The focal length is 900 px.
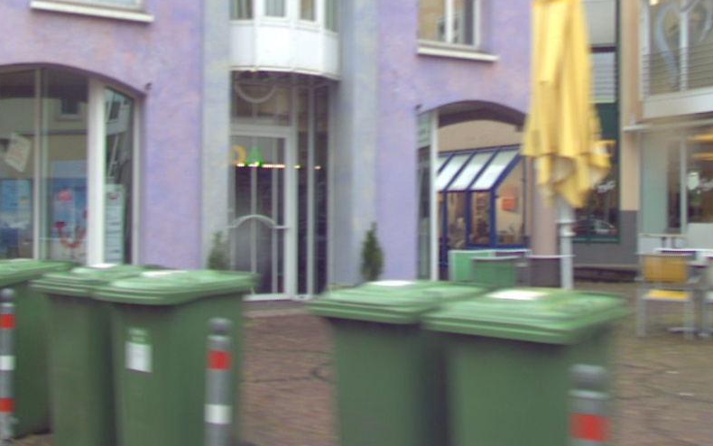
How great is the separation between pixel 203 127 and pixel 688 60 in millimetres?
11826

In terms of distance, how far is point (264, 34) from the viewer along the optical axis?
36.5 ft

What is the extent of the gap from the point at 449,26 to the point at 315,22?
2358 mm

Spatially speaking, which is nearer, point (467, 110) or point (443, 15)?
point (443, 15)

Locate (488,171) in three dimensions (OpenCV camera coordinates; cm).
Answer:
(323, -124, 2208)

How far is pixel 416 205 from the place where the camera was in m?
12.3

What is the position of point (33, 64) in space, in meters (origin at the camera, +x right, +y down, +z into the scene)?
(-3.58, -1.71, 9.86)

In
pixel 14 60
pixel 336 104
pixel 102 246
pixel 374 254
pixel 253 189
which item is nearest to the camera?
pixel 14 60

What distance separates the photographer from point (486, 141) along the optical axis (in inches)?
903

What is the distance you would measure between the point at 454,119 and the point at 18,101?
7.18 metres

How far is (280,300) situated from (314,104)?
11.7 ft

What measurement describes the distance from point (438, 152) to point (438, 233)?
1126mm

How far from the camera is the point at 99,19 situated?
10.0 m

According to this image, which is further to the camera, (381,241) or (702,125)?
(702,125)

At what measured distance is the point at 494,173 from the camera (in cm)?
2181

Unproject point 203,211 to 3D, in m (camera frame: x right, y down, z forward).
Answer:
(-1.82, -0.14, 10.60)

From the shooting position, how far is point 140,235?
10.5 m

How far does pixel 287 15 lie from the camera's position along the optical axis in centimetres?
1126

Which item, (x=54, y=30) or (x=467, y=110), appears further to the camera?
(x=467, y=110)

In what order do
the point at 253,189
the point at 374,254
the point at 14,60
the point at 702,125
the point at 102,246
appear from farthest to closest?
the point at 702,125 → the point at 253,189 → the point at 374,254 → the point at 102,246 → the point at 14,60

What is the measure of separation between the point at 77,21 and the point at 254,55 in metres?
2.21

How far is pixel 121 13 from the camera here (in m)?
10.1

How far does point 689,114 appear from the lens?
18434mm
